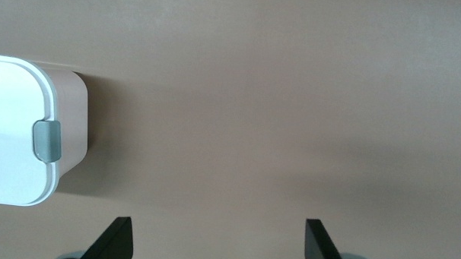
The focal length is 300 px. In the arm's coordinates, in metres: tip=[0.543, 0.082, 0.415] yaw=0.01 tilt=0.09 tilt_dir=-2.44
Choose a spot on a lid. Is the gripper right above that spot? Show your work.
Lid: pixel (27, 124)
Spot straight below the gripper: (248, 114)
Offset right in the picture ≈ -0.326 m
Offset up in the picture ≈ 0.008 m, ignoring height (the point only appears below the landing spot because of the viewpoint)
Picture right, in the arm's axes = (cos(yaw), sin(yaw)) = (cos(0.01), sin(0.01)) = (1.000, 0.010)
Picture up, in the arm's axes = (-sin(yaw), cos(yaw)) = (-0.010, 1.000)
Move = offset right * picture right + offset up * picture up = -0.326 * (1.000, 0.010) + 0.008 * (-0.010, 1.000) = (-0.326, 0.005) m
Target = tip + move = (0.543, 0.082) + (-0.326, 0.005) = (0.217, 0.087) m
Length of the move = sqrt((-0.326)^2 + 0.005^2) = 0.326 m
Lined up (within 0.02 m)? 0.326 >= 0.02, so no
